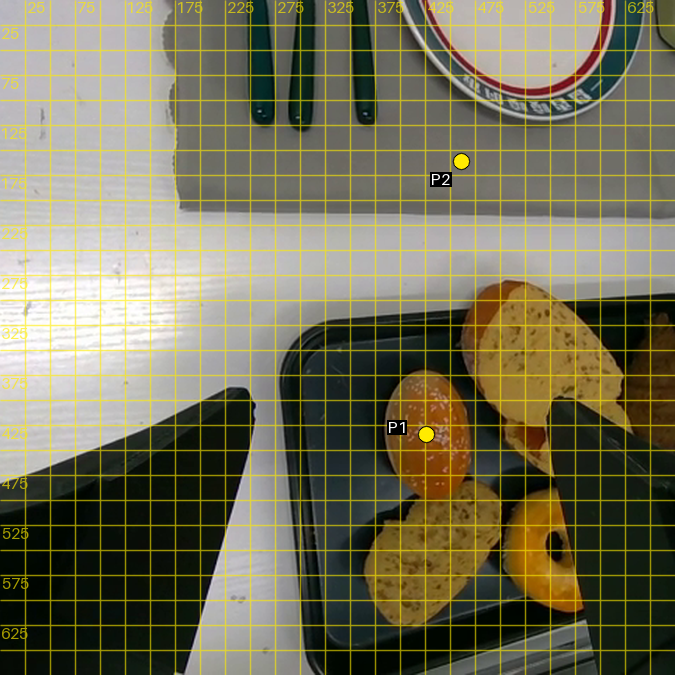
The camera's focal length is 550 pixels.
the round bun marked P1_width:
2.2 inches
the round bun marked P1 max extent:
3.3 inches
